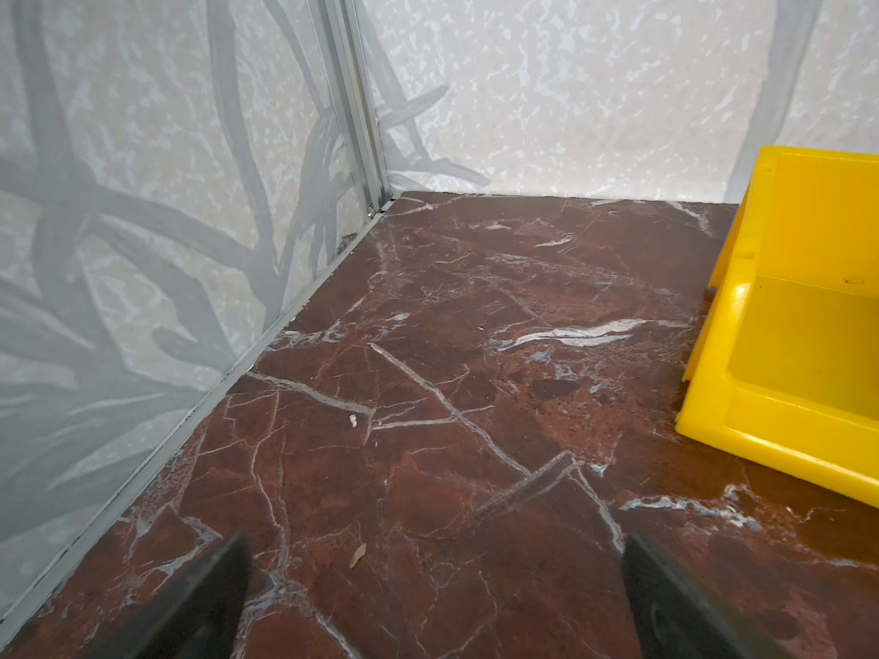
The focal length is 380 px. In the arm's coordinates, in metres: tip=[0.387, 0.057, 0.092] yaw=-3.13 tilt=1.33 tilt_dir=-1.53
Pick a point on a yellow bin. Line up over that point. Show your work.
Yellow bin: pixel (835, 374)
Spot straight below the gripper: (459, 655)
Error right in the picture: about 0.211 m
Error up in the picture: about 0.105 m
Picture right, in the arm's axes = (cos(yaw), sin(yaw)) = (cos(-3.13), sin(-3.13)) = (-1.000, -0.012)
Picture up, in the arm's axes = (-sin(yaw), cos(yaw)) = (0.012, -1.000)
Move = error right * picture right + error up * picture up = 0.211 * (-1.000, -0.012) + 0.105 * (0.012, -1.000) = (-0.210, -0.108) m
New position = tip + move = (0.387, 0.057) + (-0.210, -0.108) = (0.177, -0.051) m
Length of the move = sqrt((-0.210)^2 + (-0.108)^2) = 0.236 m
Lined up before moving (within 0.02 m)? 0.236 >= 0.02, so no
